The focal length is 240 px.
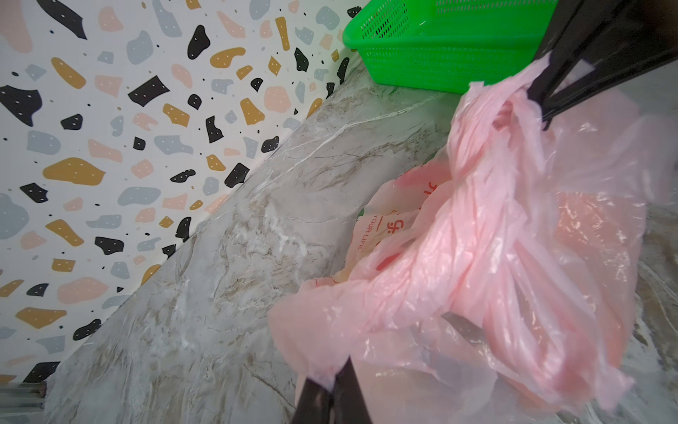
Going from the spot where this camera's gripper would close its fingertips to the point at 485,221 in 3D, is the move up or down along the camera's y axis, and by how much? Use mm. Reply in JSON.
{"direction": "up", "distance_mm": 50}

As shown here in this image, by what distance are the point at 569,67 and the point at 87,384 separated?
2.118 ft

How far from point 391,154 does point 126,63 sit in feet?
1.34

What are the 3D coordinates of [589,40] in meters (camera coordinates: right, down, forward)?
(0.115, -0.076, 0.107)

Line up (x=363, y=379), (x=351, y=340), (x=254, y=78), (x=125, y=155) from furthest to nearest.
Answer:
1. (x=254, y=78)
2. (x=125, y=155)
3. (x=363, y=379)
4. (x=351, y=340)

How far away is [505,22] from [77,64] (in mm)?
673

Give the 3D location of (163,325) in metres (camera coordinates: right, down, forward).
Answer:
(-0.269, 0.154, 0.372)

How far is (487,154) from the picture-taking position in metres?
0.12

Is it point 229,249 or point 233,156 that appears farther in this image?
point 233,156

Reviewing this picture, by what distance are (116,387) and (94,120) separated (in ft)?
1.21

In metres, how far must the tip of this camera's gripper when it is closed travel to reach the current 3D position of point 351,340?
0.02

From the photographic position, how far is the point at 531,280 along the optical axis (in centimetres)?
11.9

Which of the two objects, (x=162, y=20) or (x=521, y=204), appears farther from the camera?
(x=162, y=20)

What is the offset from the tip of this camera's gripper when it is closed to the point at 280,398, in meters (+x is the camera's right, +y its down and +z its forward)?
(-0.058, 0.128, 0.160)

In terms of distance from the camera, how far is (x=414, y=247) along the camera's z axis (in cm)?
10.2

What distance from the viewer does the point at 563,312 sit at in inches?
4.56

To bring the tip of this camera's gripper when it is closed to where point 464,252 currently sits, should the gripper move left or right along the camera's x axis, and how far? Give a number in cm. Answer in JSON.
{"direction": "right", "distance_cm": 5.6}

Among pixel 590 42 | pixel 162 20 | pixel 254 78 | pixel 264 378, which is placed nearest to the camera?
pixel 590 42

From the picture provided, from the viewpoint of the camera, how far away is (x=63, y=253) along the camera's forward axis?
1.252 ft

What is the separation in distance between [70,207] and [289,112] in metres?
0.41

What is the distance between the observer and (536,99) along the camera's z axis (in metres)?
0.12

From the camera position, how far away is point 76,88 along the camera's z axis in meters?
0.32

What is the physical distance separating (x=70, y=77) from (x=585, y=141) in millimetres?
549

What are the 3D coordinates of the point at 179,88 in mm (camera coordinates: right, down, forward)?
(-257, -206, 392)

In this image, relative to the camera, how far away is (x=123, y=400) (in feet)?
1.09

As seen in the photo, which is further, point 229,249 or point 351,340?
point 229,249

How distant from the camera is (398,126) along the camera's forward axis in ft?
1.33
